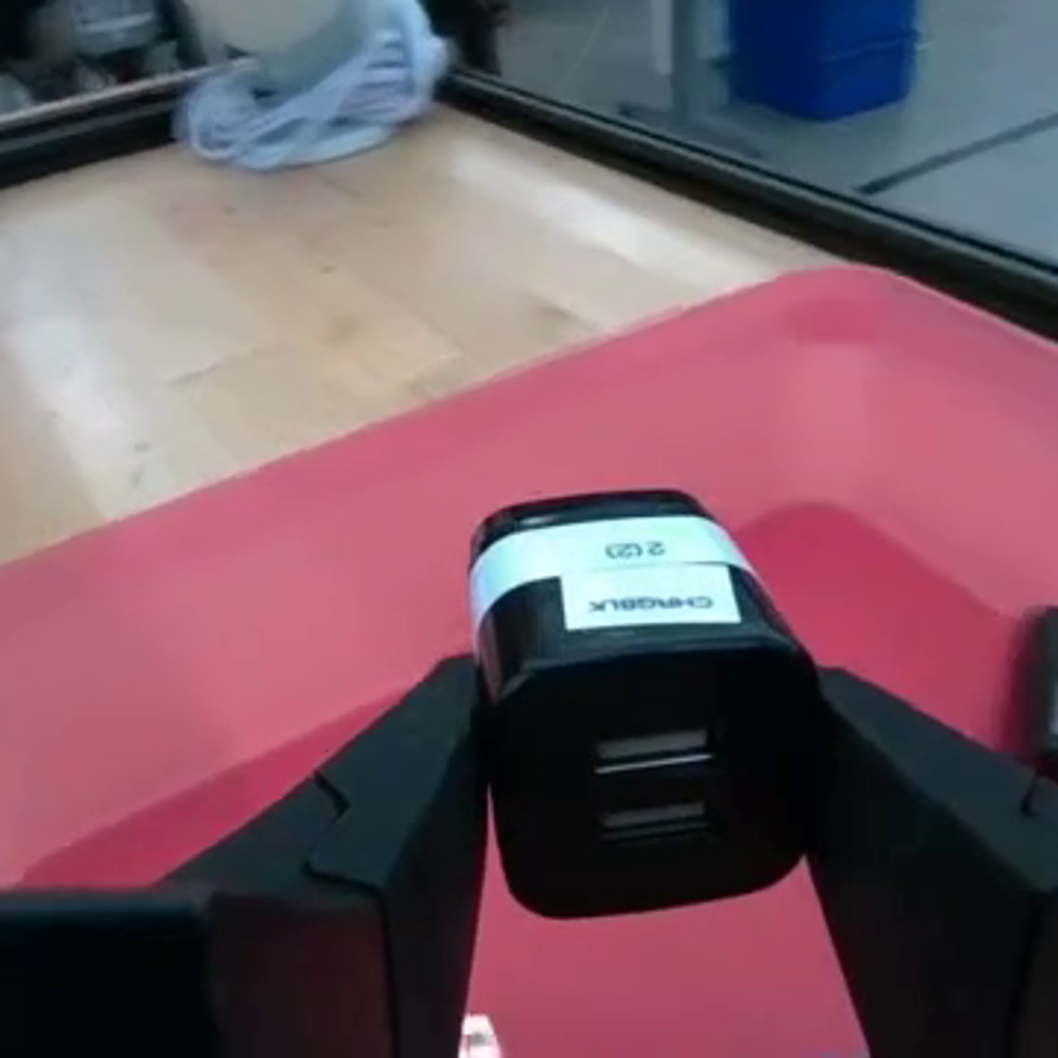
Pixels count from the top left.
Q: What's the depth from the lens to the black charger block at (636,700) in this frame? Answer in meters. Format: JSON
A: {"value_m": 0.089}
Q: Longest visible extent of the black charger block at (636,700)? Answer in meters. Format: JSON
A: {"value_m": 0.046}
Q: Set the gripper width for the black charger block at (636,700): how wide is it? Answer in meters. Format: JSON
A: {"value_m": 0.031}
